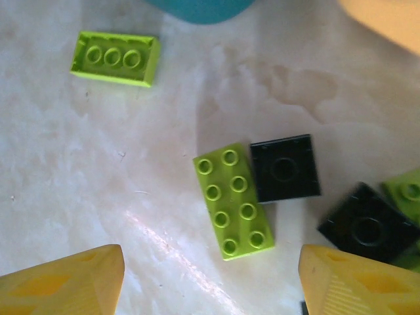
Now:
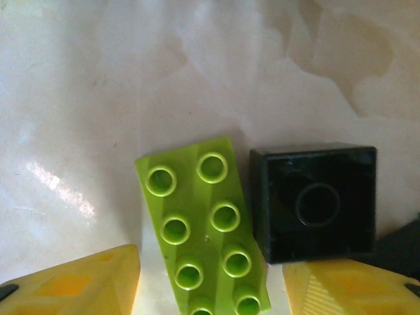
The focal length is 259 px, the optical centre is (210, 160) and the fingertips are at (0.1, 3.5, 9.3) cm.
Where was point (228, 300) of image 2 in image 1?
[245, 236]
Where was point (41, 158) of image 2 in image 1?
[150, 165]
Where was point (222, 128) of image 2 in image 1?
[239, 140]
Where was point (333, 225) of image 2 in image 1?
[295, 180]
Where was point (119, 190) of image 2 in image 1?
[186, 179]
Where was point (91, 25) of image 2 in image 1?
[172, 99]
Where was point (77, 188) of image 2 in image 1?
[167, 179]
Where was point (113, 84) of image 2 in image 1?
[182, 125]
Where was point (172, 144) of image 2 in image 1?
[212, 151]
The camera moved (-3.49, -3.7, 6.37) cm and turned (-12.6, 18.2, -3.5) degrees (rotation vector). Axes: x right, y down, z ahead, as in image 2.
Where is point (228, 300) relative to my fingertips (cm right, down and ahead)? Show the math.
Match in image 1: (245, 236)
Lens distortion: small
With the camera's turn undone = (245, 236) rotated by (12.6, -18.2, 3.5) degrees = (159, 176)
Parallax in y = 176 − 300 = -124 px
Pixels from centre = 176 − 160 = 16 px
Depth = (focal length × move down − pixels from centre × move ahead) ÷ parallax = (259 × (-3.7) − 16 × 6.37) ÷ (-124) = (-958.3 − 101.92) ÷ (-124) = -1060.22 ÷ (-124) = 8.6 cm
Right of the camera = (x − centre x) × depth ÷ focal length = (228 − 210) × 8.6 ÷ 259 = 0.6 cm
Down from the camera = (y − centre y) × depth ÷ focal length = (300 − 160) × 8.6 ÷ 259 = 4.6 cm
From the fingertips = (right, down, depth) − fingertips = (0.6, 4.6, 8.6) − (0.1, 3.5, 9.3) = (0.5, 1.1, -0.7) cm
If I closed now, would that point be between the fingertips? yes
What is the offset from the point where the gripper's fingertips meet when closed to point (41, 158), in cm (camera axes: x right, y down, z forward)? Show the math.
Match in image 1: (150, 165)
Lens distortion: small
With the camera's turn undone = (150, 165) rotated by (12.6, -18.2, 3.5) degrees = (51, 96)
Parallax in y = 96 − 158 = -62 px
Pixels from centre = 96 − 160 = -64 px
Depth = (focal length × move down − pixels from centre × move ahead) ÷ parallax = (259 × (-3.7) − (-64) × 6.37) ÷ (-62) = (-958.3 − (-407.68)) ÷ (-62) = -550.62 ÷ (-62) = 8.9 cm
Right of the camera = (x − centre x) × depth ÷ focal length = (41 − 210) × 8.9 ÷ 259 = -5.8 cm
Down from the camera = (y − centre y) × depth ÷ focal length = (158 − 160) × 8.9 ÷ 259 = -0.1 cm
From the fingertips = (right, down, depth) − fingertips = (-5.8, -0.1, 8.9) − (0.1, 3.5, 9.3) = (-5.9, -3.6, -0.4) cm
If I closed now, would that point be between the fingertips? no
